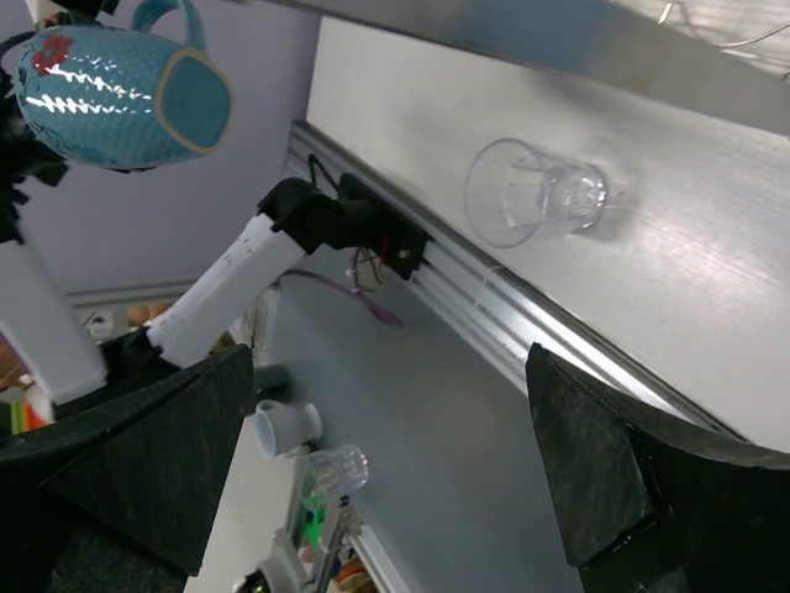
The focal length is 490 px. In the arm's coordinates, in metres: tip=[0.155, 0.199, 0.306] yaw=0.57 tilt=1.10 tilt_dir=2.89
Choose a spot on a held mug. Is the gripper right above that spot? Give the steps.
Held mug: at (125, 100)
Where the gripper would land: (753, 277)
Offset right in the image: about -0.177 m
Offset up in the image: about 0.100 m
Image right, in the arm's axes = (cos(yaw), sin(yaw)) = (cos(0.57), sin(0.57)) = (0.842, 0.540)
Image up, in the arm's axes = (-sin(yaw), cos(yaw)) = (-0.540, 0.842)
Move = offset right * image right + offset up * image up = -0.177 * (0.842, 0.540) + 0.100 * (-0.540, 0.842) = (-0.203, -0.011) m
Target = tip + move = (0.155, 0.199) + (-0.203, -0.011) = (-0.048, 0.188) m
Distance to move = sqrt((-0.203)^2 + (-0.011)^2) = 0.203 m
Lined up (within 0.02 m)? 0.203 >= 0.02, so no
